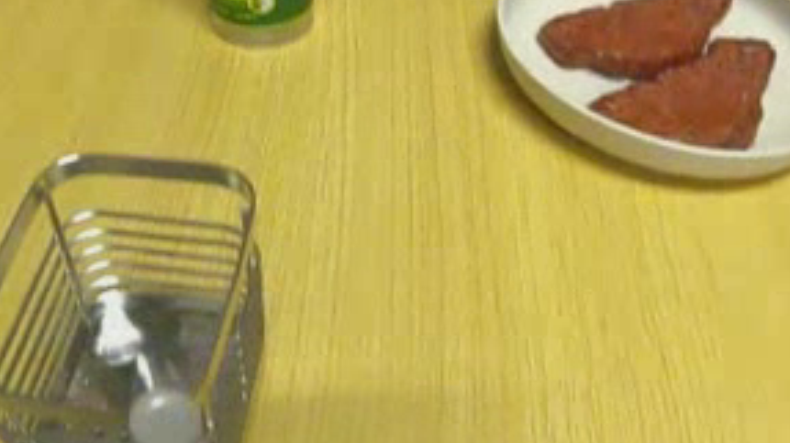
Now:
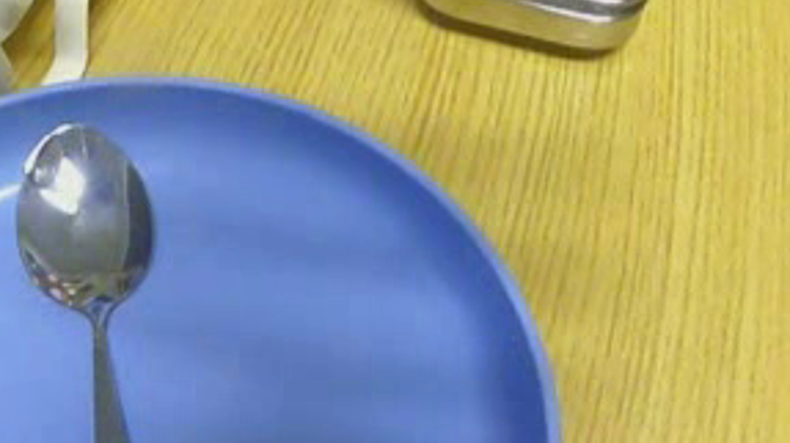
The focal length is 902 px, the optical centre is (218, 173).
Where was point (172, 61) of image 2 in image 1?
out of view
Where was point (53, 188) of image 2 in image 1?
out of view
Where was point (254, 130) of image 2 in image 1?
out of view
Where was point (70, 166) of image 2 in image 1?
out of view
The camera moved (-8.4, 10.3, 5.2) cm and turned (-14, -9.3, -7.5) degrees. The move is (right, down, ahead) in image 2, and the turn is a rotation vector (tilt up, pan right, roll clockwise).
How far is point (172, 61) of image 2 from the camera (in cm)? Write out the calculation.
Match in image 1: out of view, so can't triangulate
Depth ≈ 27.4 cm
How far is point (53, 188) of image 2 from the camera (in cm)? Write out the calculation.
Match in image 1: out of view, so can't triangulate
Depth ≈ 22.5 cm
